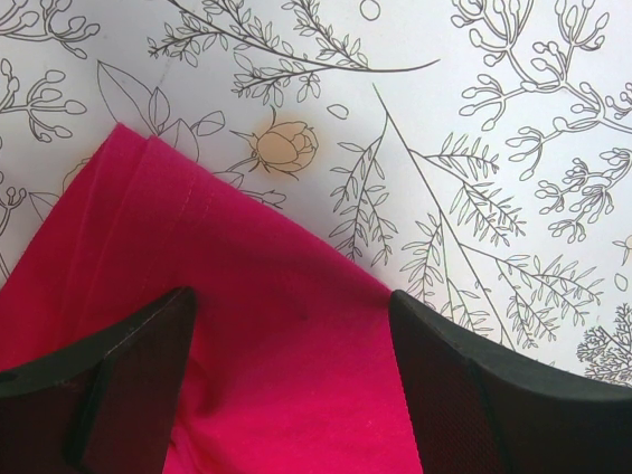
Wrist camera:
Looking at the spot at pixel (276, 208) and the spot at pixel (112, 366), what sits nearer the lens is the spot at pixel (112, 366).
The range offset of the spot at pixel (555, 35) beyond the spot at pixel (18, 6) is 1.1 inches.
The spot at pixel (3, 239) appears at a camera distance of 5.3 inches.
